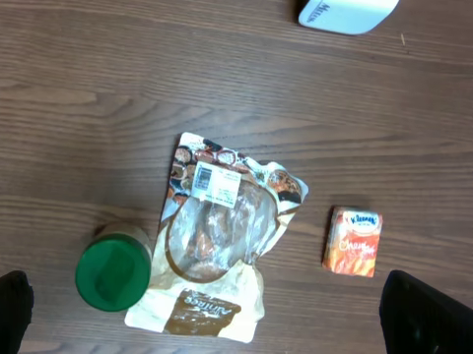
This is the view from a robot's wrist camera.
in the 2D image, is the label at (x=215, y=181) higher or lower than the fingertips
higher
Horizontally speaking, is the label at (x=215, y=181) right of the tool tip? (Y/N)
Y
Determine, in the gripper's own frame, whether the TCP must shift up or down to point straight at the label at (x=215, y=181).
down
